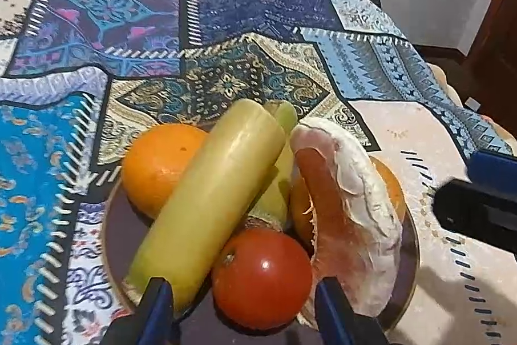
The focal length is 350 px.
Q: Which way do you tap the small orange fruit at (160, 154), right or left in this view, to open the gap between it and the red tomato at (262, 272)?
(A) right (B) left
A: (B)
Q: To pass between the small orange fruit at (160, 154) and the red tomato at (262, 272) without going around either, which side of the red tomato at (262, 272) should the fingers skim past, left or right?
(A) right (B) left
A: (B)
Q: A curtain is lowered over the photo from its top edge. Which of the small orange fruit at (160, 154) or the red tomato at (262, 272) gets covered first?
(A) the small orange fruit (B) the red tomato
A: (A)
